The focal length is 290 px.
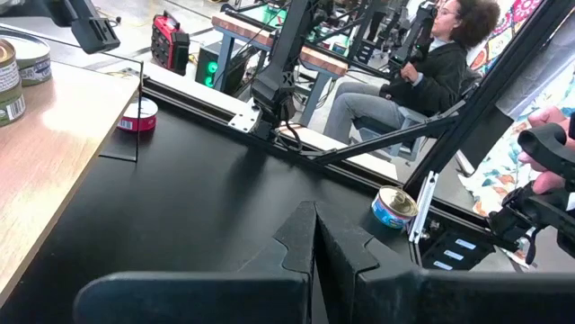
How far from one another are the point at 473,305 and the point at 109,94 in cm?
45.2

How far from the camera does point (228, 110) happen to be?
72.8cm

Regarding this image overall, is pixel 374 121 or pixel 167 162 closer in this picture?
pixel 167 162

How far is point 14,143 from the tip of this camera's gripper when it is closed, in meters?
0.318

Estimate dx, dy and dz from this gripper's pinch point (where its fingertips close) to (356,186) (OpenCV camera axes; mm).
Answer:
(145, 33, 566)

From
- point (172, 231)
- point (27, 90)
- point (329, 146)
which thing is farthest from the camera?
point (329, 146)

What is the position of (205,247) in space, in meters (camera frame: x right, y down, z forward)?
(-0.123, 0.122, 0.423)

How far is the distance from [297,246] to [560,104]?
327.1cm

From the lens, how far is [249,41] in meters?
1.622

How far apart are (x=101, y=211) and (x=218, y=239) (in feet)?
0.562

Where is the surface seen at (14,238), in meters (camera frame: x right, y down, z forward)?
(-0.198, 0.054, 0.207)

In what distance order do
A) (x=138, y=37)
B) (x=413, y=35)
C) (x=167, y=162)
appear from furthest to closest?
(x=138, y=37) > (x=413, y=35) > (x=167, y=162)

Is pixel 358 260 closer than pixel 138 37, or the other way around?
pixel 358 260

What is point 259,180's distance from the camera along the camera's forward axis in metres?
0.582

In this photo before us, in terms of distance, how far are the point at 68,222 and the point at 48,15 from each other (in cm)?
25.2

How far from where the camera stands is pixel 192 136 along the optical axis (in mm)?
623

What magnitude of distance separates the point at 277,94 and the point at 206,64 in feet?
5.985

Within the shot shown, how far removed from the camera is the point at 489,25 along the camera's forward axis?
171.0 cm

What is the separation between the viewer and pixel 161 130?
60.5cm

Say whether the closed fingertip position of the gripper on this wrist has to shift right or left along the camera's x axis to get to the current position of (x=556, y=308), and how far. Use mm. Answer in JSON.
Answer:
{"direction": "right", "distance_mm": 22}

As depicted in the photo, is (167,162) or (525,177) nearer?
(167,162)

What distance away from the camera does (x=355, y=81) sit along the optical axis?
2.107 metres

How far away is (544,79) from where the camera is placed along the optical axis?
2683 mm

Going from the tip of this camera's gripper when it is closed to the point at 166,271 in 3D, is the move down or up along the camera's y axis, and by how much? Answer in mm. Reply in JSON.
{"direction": "down", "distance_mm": 120}

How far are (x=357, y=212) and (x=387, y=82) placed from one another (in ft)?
5.467

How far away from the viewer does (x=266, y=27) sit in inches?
65.81

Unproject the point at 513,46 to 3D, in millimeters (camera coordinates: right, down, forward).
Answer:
(373, -196, 479)
